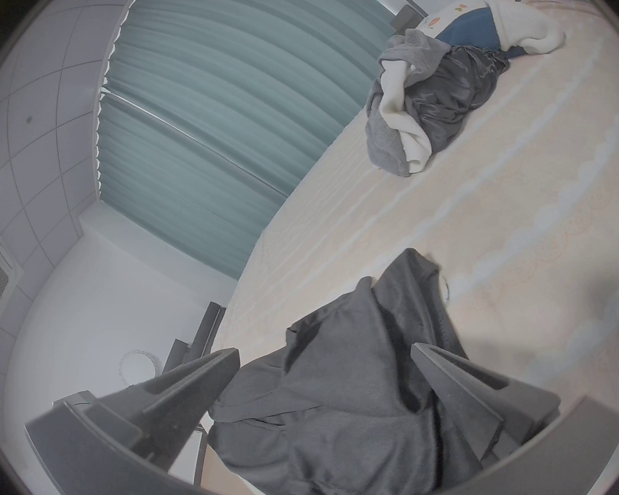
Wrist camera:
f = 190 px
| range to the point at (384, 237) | 21.5 centimeters |
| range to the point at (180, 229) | 211.4 centimeters |
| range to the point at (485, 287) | 9.3 centimeters |
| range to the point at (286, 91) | 114.8 centimeters |
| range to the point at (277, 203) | 180.2 centimeters |
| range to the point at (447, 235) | 13.9 centimeters |
